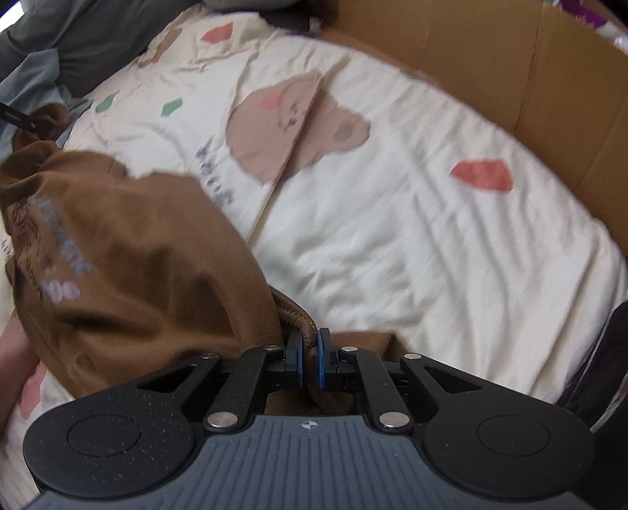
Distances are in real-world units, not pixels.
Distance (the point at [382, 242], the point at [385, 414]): 0.195 m
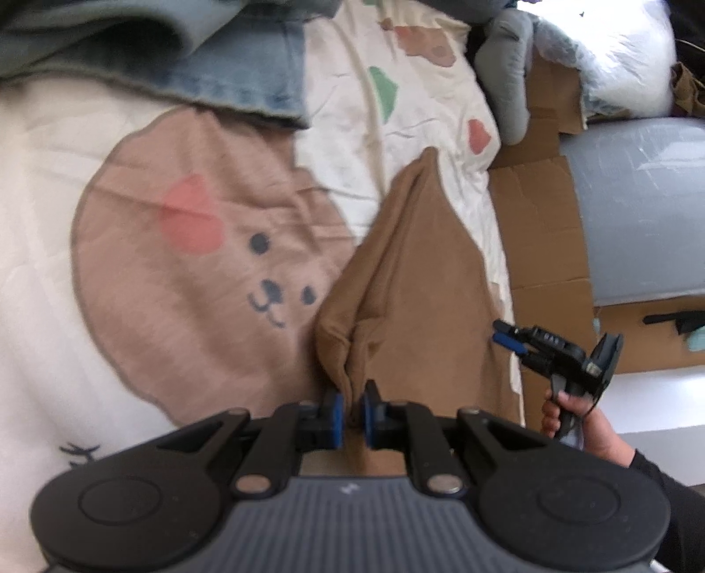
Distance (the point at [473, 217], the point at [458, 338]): 0.233 m
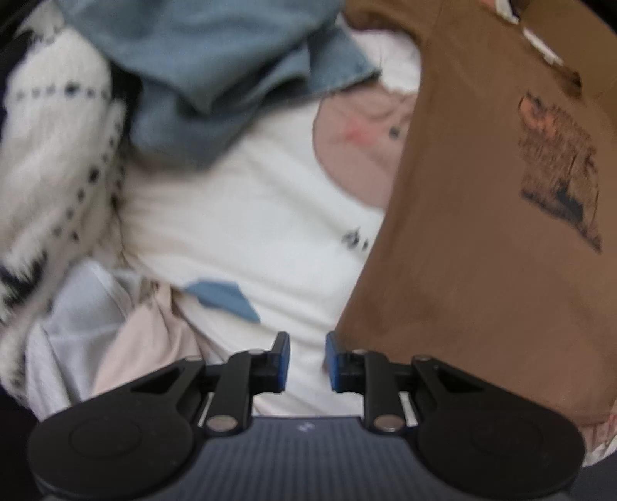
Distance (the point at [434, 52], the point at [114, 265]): 0.478 m
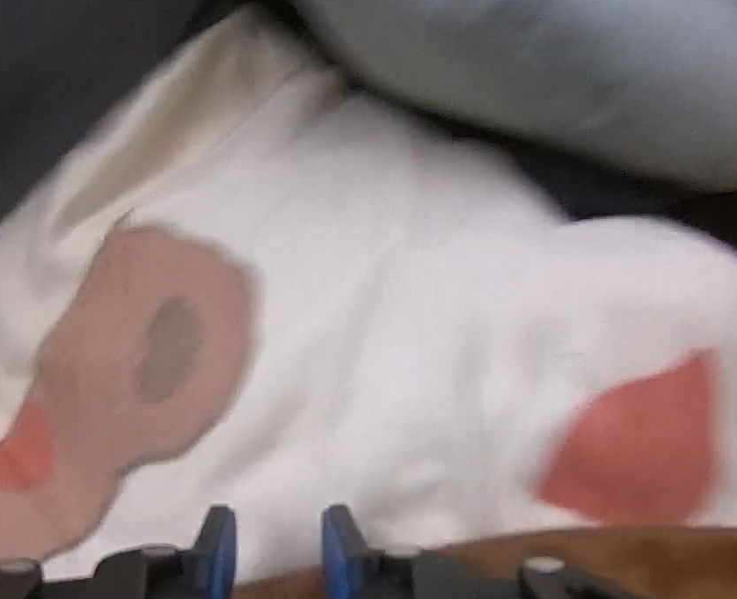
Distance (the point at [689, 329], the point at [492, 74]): 0.105 m
